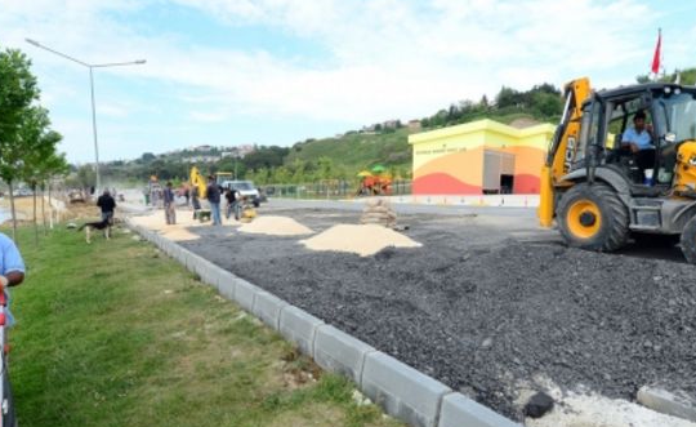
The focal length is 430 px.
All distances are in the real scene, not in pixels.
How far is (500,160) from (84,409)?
26787mm

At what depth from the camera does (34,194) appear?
16.8 meters

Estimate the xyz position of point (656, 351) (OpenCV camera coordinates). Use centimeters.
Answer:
(261, 118, 373)

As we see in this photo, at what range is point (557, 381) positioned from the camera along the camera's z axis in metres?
3.35

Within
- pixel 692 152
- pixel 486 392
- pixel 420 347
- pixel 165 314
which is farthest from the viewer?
pixel 692 152

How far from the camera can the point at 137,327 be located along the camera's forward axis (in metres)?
4.86

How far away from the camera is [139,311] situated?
5.42 m

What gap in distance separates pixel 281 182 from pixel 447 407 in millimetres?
52201

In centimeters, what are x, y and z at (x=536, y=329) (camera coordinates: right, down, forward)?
(182, 114, 423)

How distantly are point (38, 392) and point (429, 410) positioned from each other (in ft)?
10.8

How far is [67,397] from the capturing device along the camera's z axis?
132 inches

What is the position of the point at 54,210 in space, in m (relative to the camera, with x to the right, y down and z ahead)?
(-17.55, -0.11, 25.03)

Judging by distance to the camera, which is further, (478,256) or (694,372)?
(478,256)

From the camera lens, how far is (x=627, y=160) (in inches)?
285

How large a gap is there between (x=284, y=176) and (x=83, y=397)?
5148 cm

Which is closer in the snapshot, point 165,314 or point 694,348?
point 694,348

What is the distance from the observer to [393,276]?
634 cm

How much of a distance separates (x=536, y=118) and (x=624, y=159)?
253ft

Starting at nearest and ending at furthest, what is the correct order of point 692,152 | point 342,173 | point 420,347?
point 420,347
point 692,152
point 342,173

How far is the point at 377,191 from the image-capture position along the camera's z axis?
34.4 meters

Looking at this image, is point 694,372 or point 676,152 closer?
point 694,372

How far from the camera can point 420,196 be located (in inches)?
1124

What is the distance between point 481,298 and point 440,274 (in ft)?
3.92
